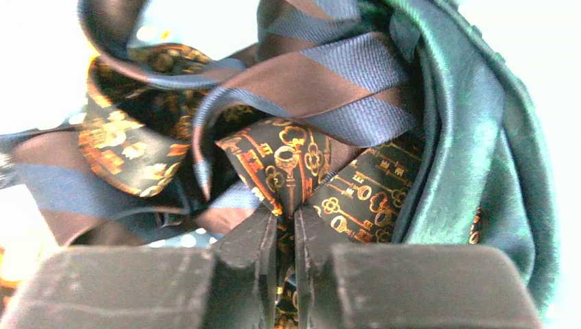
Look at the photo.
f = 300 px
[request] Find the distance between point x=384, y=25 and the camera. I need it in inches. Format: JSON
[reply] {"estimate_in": 4.8}
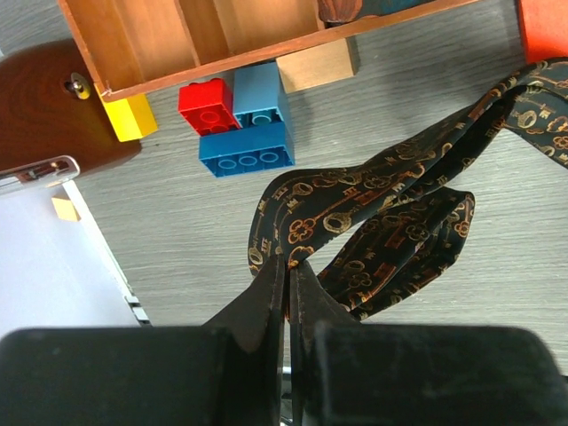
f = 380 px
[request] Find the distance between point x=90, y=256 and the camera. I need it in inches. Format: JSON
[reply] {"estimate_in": 19.9}
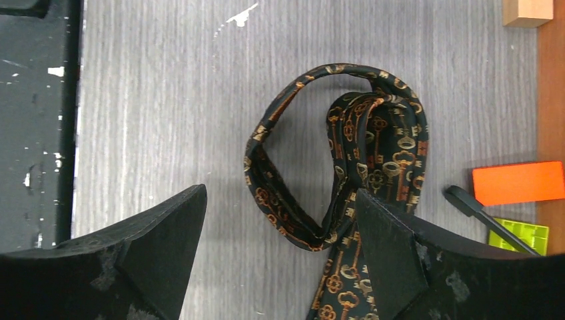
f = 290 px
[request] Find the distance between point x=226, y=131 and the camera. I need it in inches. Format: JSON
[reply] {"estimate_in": 7.3}
